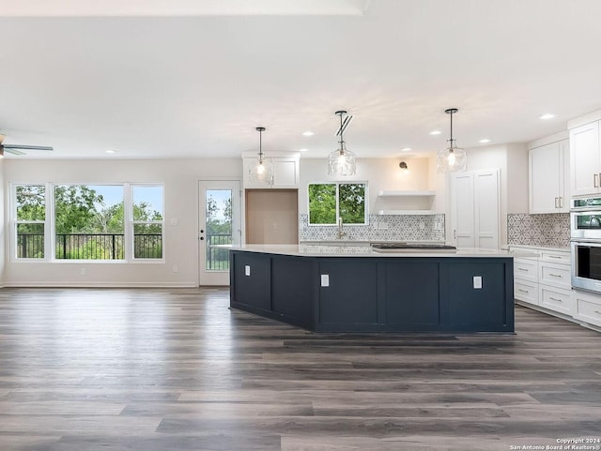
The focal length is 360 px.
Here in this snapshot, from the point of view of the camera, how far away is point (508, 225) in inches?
217

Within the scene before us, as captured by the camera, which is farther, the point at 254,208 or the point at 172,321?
the point at 254,208

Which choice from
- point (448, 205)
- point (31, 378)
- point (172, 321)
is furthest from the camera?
point (448, 205)

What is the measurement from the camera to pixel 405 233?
6695 mm

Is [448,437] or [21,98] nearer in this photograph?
[448,437]

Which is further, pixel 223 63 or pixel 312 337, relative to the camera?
pixel 312 337

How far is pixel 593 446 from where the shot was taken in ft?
6.07

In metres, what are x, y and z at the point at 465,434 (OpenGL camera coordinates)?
(0.90, -1.15, -1.95)

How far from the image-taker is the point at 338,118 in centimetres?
426

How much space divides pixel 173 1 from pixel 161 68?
0.84 m

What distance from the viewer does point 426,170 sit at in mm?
6754

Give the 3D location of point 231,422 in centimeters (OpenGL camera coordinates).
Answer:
(-40, -116, -209)

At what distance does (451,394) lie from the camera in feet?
7.91

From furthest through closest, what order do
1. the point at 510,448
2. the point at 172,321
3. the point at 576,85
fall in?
the point at 172,321
the point at 576,85
the point at 510,448

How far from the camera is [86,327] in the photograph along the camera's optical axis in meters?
4.07

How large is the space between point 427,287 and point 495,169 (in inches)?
117

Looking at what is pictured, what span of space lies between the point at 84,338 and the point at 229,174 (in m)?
3.91

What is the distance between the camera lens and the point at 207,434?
197cm

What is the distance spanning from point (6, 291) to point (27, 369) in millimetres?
4633

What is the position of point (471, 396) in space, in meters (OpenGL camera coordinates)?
(1.15, -1.14, -2.38)

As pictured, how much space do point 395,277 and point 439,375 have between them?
1.26 meters

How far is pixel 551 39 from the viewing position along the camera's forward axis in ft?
7.98

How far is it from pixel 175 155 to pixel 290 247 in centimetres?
321
